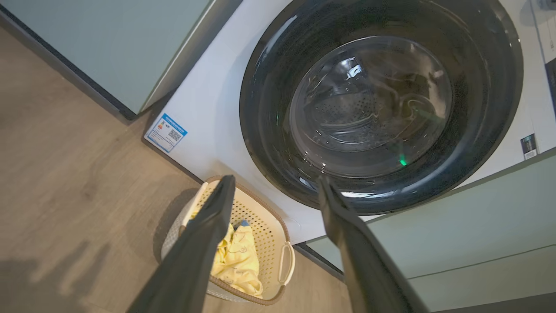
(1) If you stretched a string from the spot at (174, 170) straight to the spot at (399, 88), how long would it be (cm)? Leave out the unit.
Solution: 59.6
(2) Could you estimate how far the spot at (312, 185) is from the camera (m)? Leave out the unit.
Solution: 0.509
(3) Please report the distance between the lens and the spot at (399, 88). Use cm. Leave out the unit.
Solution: 39.3
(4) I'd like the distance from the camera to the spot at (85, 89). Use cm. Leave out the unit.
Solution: 55.3
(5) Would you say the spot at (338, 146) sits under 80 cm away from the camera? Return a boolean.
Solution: true
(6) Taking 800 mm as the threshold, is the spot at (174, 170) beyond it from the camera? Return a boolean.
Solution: false
